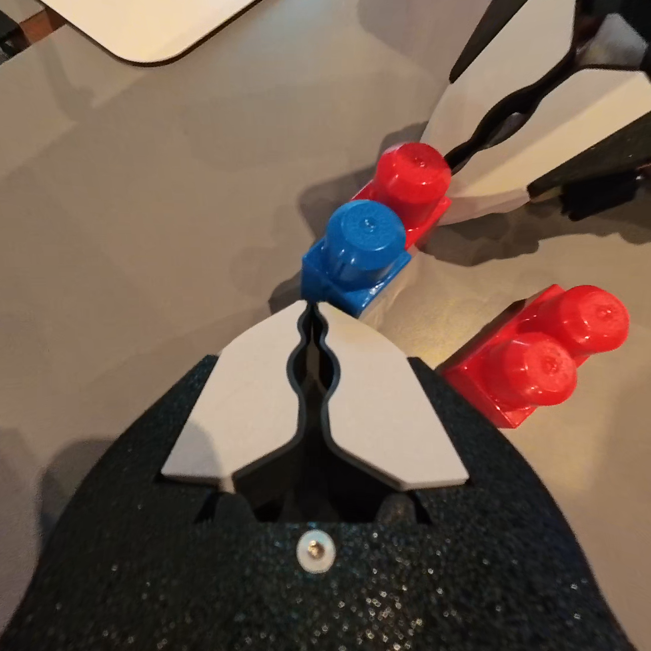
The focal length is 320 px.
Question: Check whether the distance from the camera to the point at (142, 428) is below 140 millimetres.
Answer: Yes.

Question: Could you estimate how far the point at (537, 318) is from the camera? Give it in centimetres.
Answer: 14.0 centimetres.

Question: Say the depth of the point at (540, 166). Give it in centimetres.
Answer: 12.8 centimetres.

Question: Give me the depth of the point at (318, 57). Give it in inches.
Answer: 8.1 inches.

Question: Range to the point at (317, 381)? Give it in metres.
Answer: 0.148 metres.

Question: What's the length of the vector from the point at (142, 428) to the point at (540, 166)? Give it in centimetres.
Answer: 16.0 centimetres.

